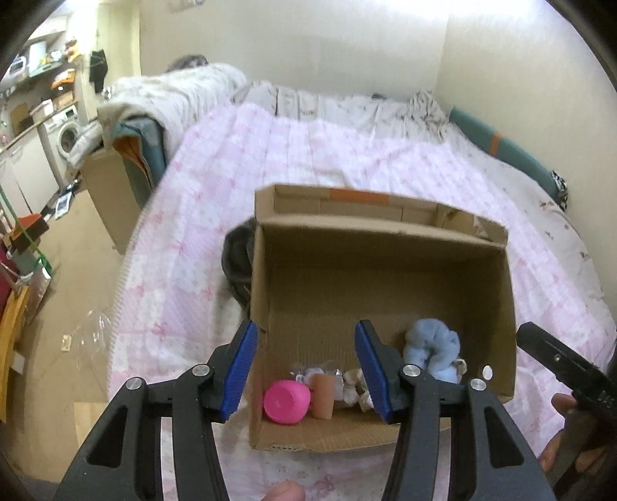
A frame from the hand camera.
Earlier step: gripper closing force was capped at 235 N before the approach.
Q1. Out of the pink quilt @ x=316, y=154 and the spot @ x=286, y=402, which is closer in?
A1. spot @ x=286, y=402

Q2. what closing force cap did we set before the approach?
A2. 235 N

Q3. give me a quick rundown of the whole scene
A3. An open cardboard box with a few small items, including a bright pink one and a light blue plush, sits on a bed with a pale pink cover. Black gripper fingers with blue pads reach in from the bottom, and a hand holds a dark tool at the right. A washing machine and counter are visible in the background at left.

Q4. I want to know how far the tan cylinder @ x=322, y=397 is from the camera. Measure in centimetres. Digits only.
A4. 21.1

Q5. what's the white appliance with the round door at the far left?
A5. It's a front-loading washing machine.

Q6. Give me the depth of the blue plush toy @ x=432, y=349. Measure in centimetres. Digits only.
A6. 22.7

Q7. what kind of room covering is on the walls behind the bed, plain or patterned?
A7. The walls look plain and pale, with no obvious pattern.

